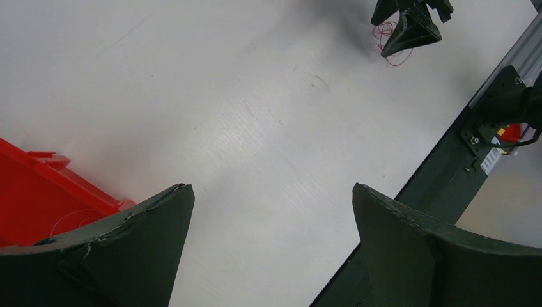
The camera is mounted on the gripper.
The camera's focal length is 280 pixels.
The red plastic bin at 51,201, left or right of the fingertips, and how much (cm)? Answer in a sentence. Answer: The side-to-side move that centers the gripper on the red plastic bin at 51,201 is 25.7 centimeters left.
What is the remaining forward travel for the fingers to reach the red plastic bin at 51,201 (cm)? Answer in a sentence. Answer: Counting only the direction the gripper points, the red plastic bin at 51,201 is ahead of the jaw tips by 7.9 centimeters.
